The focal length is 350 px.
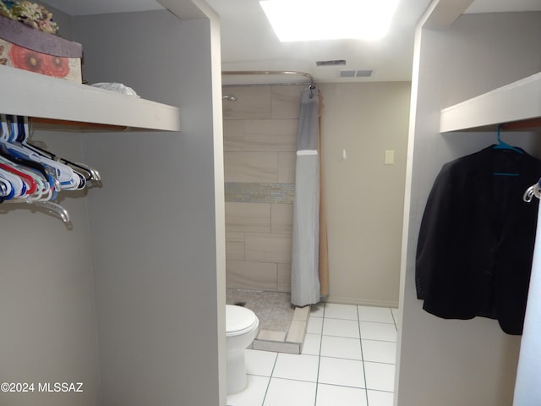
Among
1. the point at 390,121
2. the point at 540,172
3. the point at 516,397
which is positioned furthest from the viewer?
the point at 390,121

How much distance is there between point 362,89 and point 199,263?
7.14 ft

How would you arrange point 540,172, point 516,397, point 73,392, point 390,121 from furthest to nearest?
point 390,121 > point 73,392 > point 540,172 > point 516,397

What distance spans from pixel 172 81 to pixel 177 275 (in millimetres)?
843

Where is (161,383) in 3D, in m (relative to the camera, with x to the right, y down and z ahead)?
(-0.53, 0.87, 1.69)

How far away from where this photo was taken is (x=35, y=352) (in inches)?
52.9

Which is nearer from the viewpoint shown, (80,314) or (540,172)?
(540,172)

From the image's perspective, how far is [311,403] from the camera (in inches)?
82.9

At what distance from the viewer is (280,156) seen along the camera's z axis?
3123 mm

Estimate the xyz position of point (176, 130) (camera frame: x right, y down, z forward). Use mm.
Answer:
(-384, -295, 1420)

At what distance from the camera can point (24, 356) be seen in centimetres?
130

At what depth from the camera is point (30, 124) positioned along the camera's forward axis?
1163mm

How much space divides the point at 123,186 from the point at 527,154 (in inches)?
66.7

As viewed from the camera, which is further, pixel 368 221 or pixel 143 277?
pixel 368 221

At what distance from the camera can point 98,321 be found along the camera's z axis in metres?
1.69

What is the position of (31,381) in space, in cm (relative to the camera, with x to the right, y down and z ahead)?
(-91, 68, 133)

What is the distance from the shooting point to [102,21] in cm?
147

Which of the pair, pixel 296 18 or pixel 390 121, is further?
pixel 390 121

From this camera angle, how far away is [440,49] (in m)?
1.45

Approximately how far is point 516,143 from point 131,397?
213 centimetres

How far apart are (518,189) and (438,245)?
361 mm

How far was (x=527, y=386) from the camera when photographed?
0.79 meters

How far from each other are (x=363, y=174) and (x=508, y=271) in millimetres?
1817
